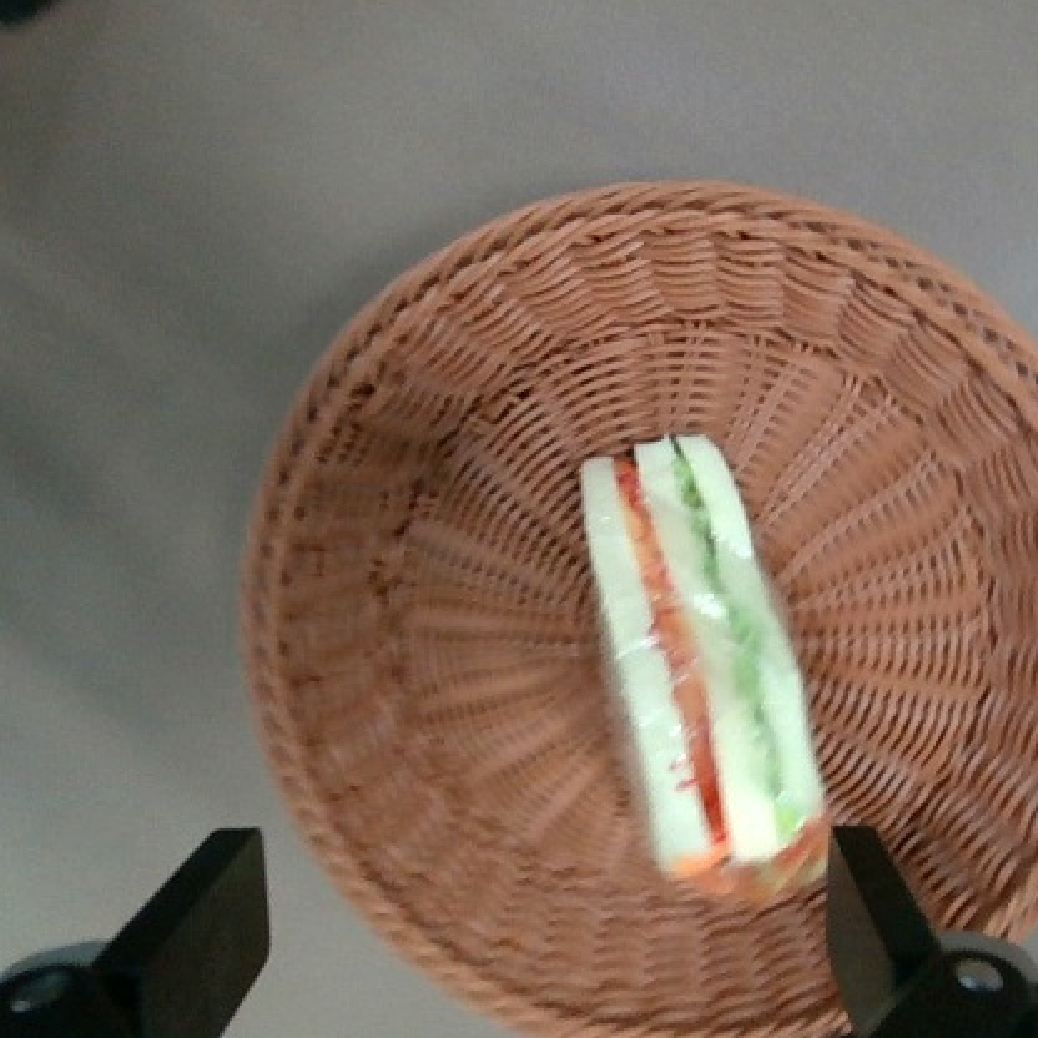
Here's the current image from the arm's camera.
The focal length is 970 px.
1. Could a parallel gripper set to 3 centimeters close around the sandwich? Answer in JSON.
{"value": false}
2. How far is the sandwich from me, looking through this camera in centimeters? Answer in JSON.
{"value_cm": 27.5}
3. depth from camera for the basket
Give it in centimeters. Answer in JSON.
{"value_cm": 33.5}
